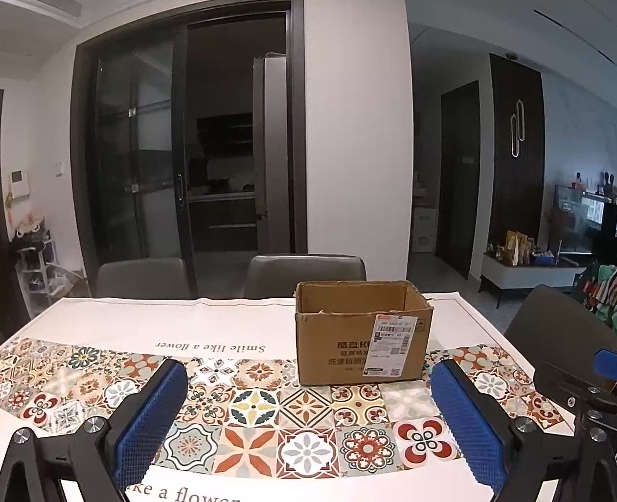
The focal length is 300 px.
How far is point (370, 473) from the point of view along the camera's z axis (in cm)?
32.1

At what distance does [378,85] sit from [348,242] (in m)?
0.897

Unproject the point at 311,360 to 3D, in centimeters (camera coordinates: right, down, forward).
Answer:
(0.6, 18.6, 48.9)

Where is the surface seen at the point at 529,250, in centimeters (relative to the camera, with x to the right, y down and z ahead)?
(192.3, -4.9, 211.6)

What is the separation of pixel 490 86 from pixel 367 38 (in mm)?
1555

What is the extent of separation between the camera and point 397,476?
0.311 m

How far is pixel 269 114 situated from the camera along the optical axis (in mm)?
1651

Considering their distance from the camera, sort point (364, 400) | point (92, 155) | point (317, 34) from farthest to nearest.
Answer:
point (92, 155) > point (317, 34) > point (364, 400)

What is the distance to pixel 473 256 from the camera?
8.958 ft

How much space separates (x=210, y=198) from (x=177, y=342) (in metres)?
3.109

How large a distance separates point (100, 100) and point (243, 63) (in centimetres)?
215.1

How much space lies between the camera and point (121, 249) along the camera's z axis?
178.0cm

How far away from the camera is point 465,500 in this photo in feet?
0.823

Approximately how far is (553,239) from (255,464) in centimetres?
312.4

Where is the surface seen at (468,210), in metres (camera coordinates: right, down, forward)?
(1.677, -0.450, 2.825)

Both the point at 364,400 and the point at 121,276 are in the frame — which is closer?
the point at 364,400

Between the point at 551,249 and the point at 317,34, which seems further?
the point at 551,249

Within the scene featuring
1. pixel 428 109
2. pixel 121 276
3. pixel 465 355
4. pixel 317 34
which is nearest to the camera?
pixel 465 355

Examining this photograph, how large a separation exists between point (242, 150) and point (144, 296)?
9.808 feet

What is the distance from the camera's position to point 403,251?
66.54 inches

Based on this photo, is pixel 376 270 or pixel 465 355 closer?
pixel 465 355

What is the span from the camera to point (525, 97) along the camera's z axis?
2021 mm

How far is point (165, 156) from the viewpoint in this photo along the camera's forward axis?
1.625 m
